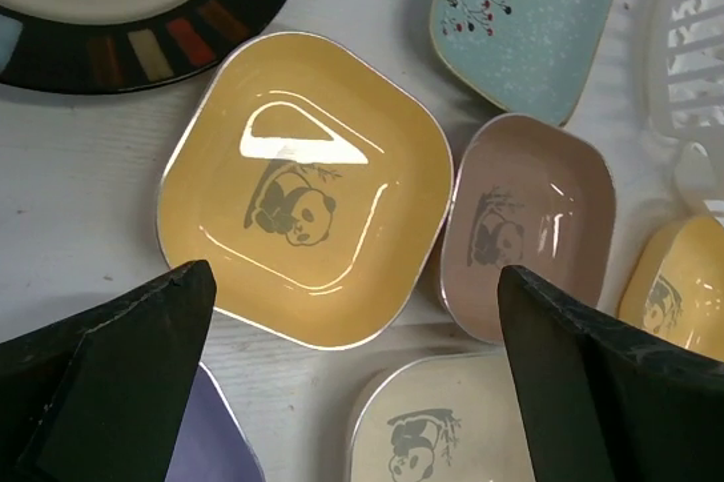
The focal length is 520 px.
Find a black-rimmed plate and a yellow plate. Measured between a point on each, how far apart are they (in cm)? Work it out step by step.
Black-rimmed plate: pixel (69, 55), depth ≈ 21.9 cm
Yellow plate: pixel (309, 175), depth ≈ 29.4 cm
Difference across the image ≈ 10.3 cm
Depth difference = 29.4 − 21.9 = 7.5 cm
Straight-line distance = √(difference across the image² + depth difference²) = √(10.3² + 7.5²) = 12.7 cm
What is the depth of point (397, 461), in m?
0.330
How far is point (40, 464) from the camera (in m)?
0.075
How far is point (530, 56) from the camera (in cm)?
35.9
